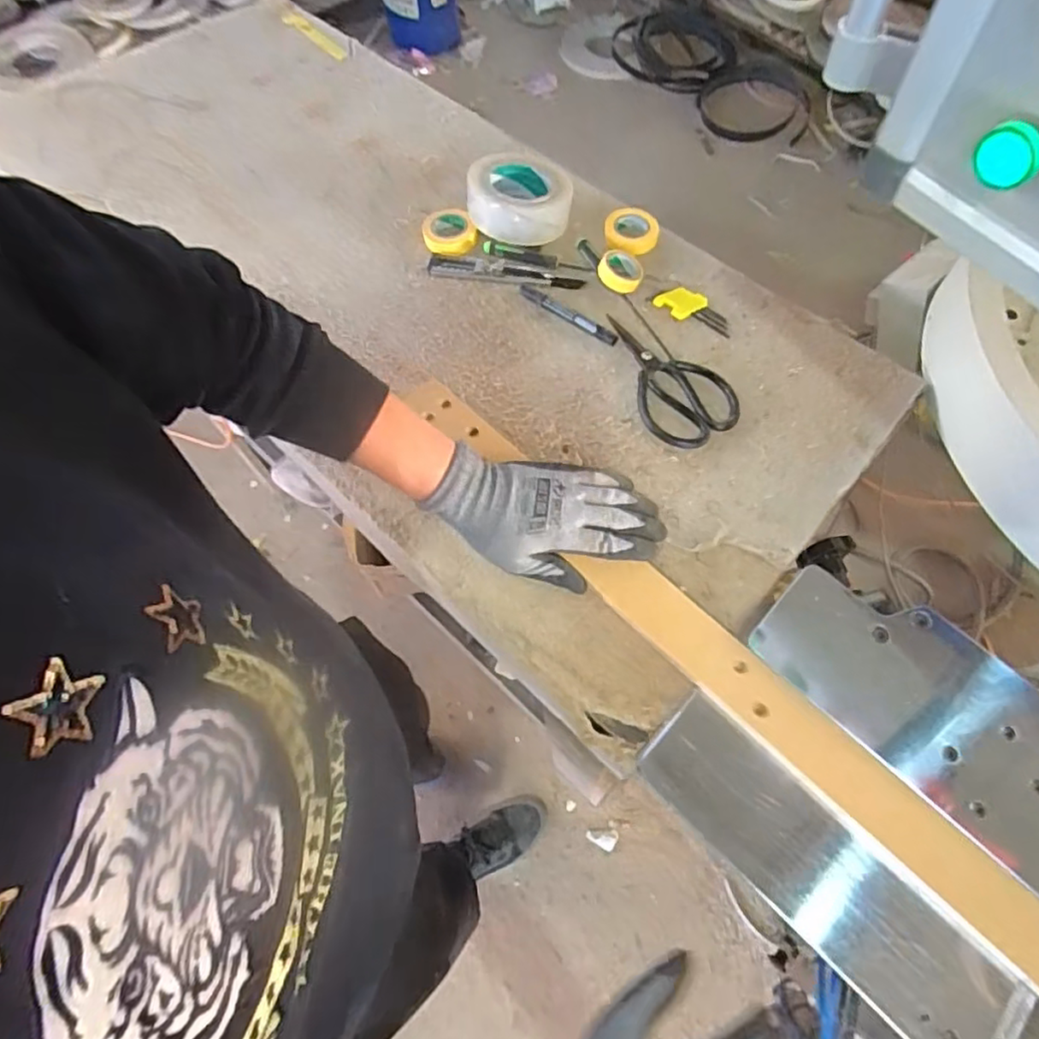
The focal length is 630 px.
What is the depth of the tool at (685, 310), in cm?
72.9
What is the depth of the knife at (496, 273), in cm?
74.5
